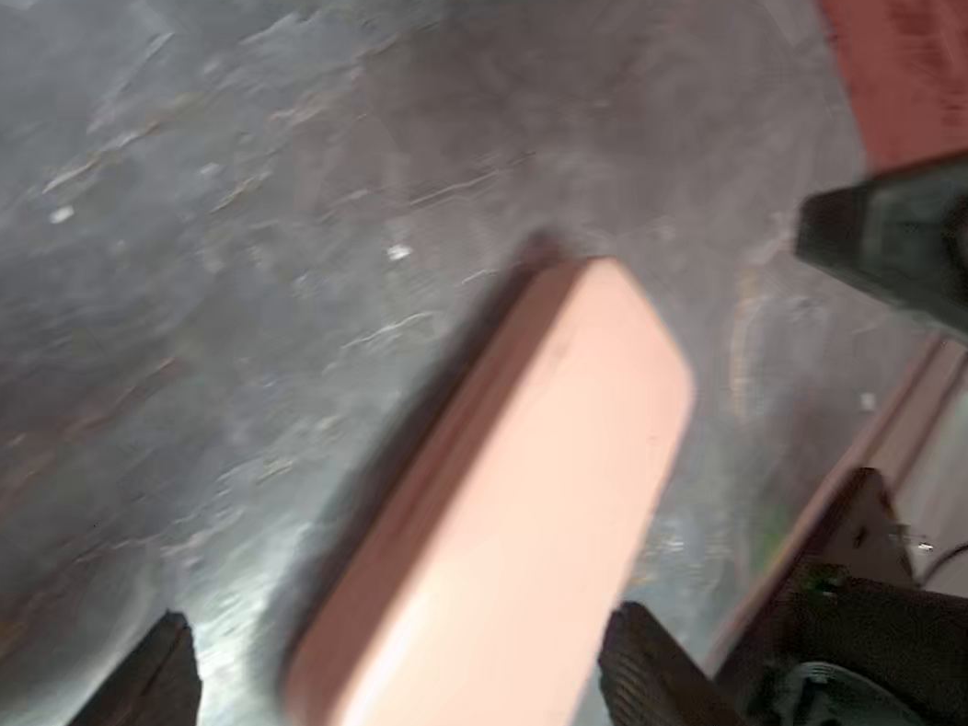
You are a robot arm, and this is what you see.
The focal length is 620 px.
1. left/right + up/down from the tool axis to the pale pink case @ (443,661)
right 1.0 centimeters, down 5.9 centimeters
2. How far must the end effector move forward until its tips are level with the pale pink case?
about 3.5 centimeters
